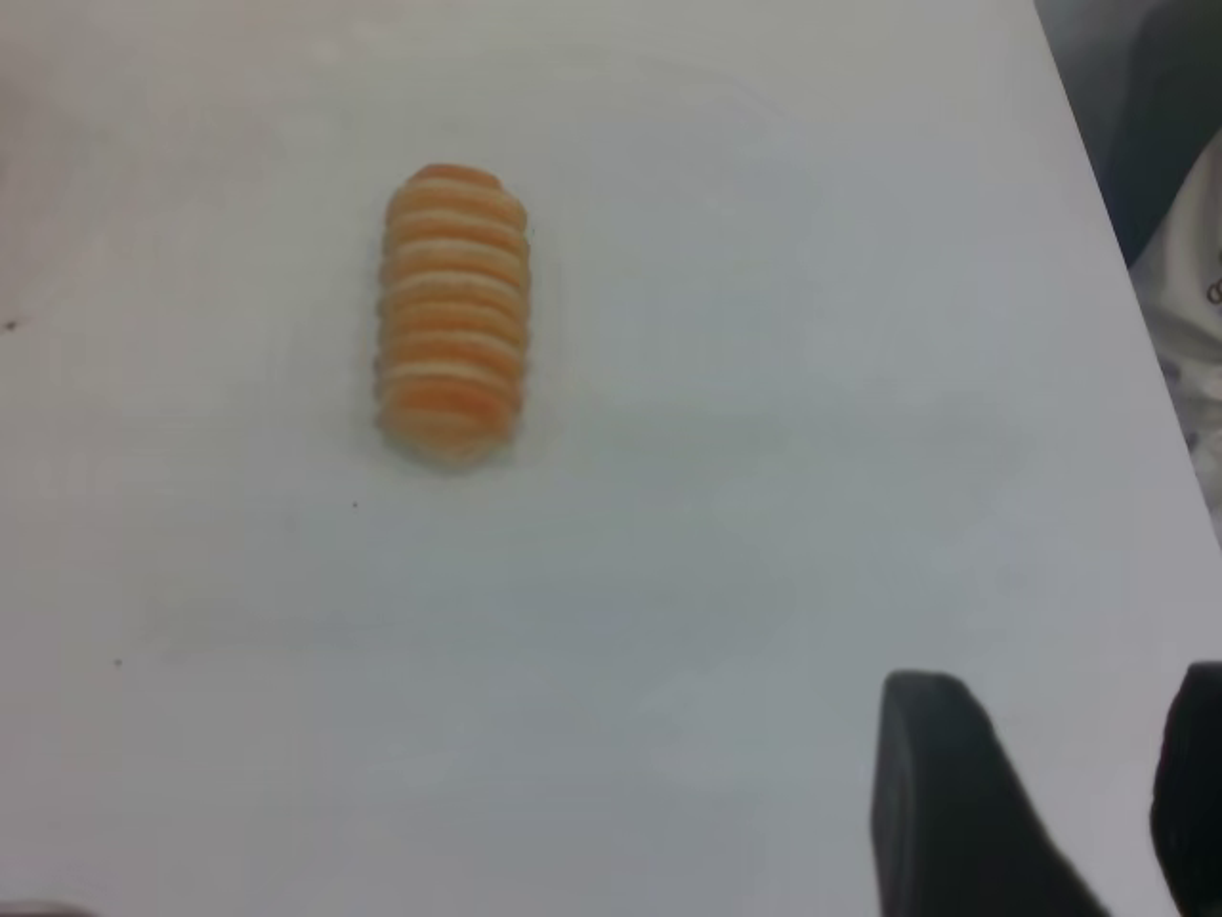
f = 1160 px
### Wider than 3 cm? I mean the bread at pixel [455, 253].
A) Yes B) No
A

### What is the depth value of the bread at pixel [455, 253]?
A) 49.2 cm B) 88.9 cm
A

